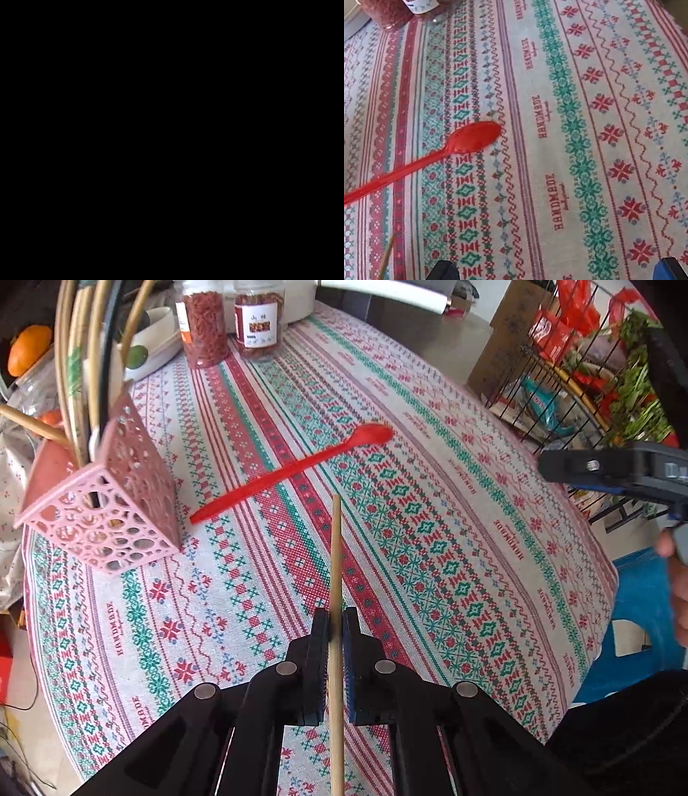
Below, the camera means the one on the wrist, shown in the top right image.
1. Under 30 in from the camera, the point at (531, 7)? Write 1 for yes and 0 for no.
1
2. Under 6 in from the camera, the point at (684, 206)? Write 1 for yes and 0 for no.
0
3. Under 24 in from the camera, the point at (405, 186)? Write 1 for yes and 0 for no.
1
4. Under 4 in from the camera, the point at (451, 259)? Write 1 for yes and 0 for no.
0
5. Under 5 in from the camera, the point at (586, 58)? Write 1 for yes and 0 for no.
0
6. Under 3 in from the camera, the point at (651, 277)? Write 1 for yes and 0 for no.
0
